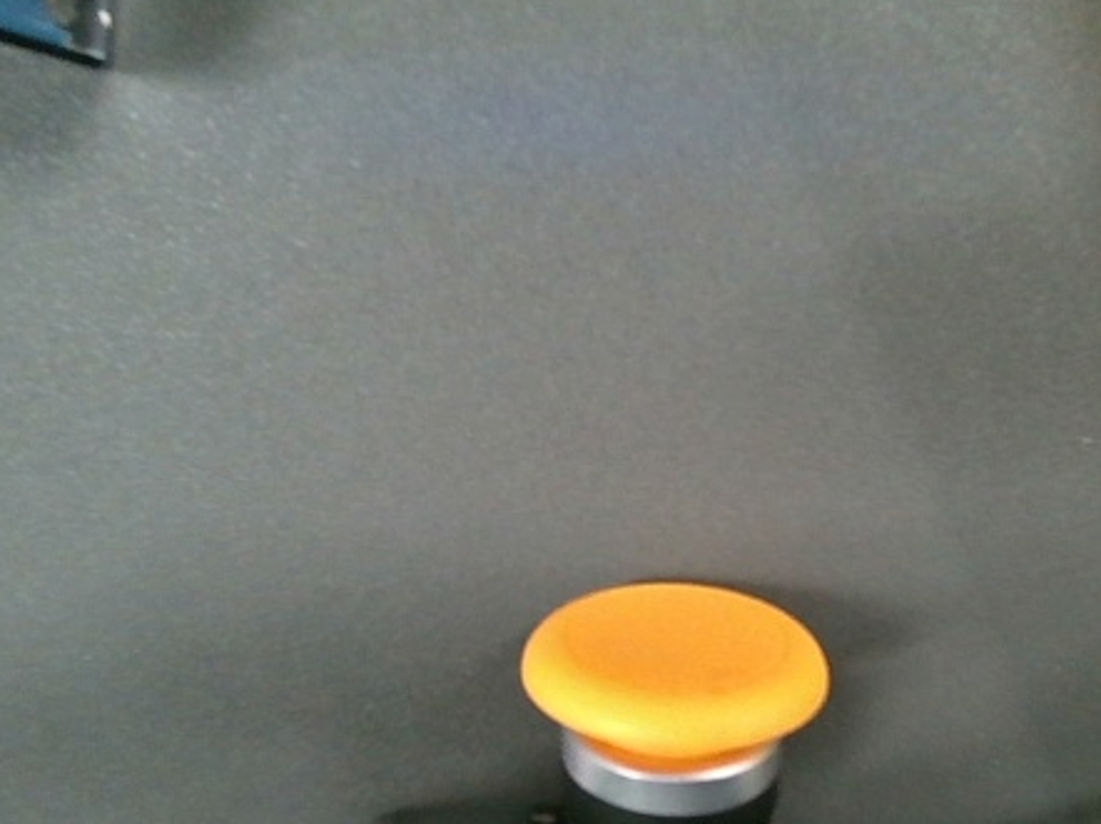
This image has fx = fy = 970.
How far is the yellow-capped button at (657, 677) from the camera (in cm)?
12.3
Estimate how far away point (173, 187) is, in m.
0.13
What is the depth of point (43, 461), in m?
0.14
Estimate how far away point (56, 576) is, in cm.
14.7
